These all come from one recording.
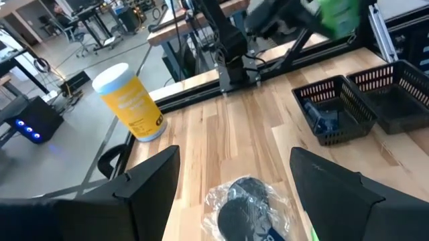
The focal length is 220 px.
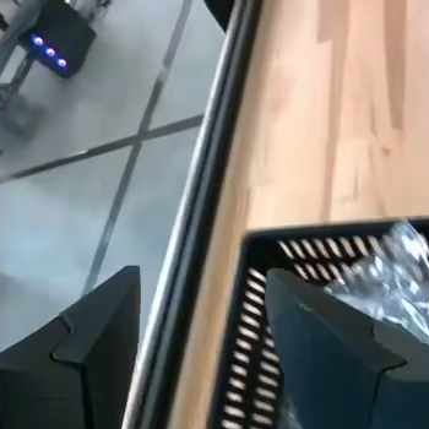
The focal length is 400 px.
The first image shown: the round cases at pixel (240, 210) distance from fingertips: 30 cm
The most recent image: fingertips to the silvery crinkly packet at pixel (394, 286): 11 cm
